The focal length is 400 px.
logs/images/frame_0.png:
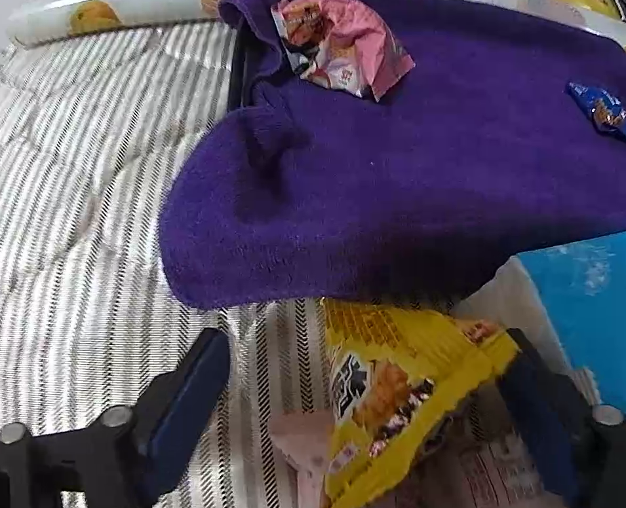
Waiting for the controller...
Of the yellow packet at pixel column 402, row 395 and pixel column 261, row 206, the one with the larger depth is pixel column 261, row 206.
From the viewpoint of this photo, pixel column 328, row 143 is 20 centimeters away.
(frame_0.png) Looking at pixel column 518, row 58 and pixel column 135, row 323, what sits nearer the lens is pixel column 135, row 323.
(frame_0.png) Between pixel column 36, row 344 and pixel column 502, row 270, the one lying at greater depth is pixel column 36, row 344.
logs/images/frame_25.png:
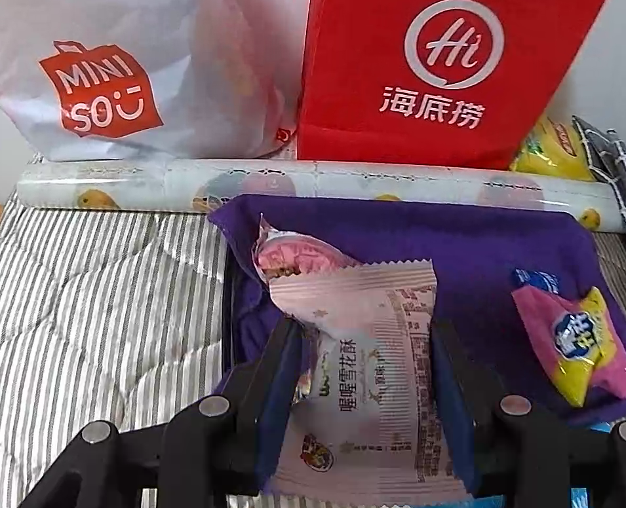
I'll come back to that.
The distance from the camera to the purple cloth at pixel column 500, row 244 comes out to 35 centimeters.
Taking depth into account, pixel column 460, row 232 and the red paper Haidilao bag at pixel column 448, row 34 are 17 centimeters apart.
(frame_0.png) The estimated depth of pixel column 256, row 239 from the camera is 13 centimeters.
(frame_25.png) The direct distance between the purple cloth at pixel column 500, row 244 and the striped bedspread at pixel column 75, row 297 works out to 38 centimeters.
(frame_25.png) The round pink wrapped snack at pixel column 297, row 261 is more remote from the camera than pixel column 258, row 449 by 19 centimeters.
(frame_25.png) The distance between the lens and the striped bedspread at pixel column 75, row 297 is 28 centimeters.
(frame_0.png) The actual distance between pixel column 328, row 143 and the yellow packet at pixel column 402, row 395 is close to 14 centimeters.
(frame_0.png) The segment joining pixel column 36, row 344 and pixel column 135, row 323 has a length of 5 centimeters.
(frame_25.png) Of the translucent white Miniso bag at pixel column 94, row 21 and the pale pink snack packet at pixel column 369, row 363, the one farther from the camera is the translucent white Miniso bag.
